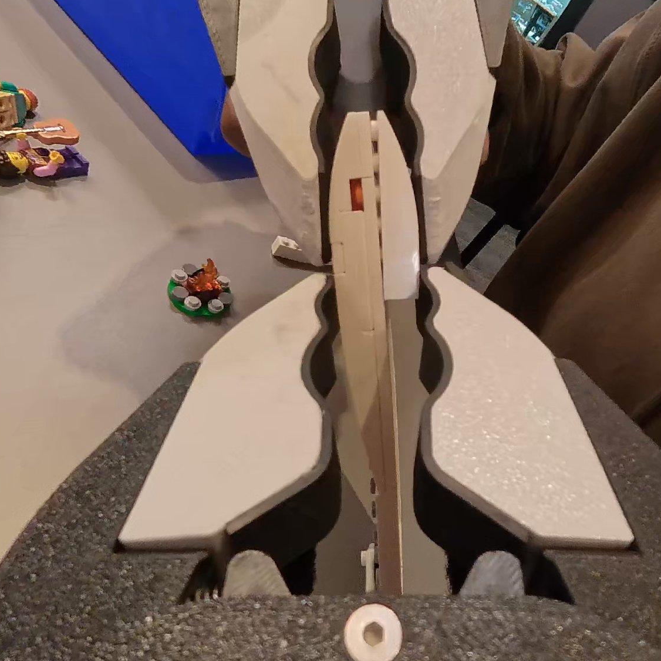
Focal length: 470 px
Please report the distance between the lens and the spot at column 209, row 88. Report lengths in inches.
About 11.3 inches.
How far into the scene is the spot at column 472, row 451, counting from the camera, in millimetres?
About 74 millimetres.
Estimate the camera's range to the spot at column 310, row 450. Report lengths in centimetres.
About 7.7 centimetres.
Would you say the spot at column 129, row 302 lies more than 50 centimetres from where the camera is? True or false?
False.
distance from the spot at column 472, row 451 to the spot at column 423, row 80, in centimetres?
About 10.5 centimetres.
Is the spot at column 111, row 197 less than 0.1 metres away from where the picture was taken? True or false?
False.
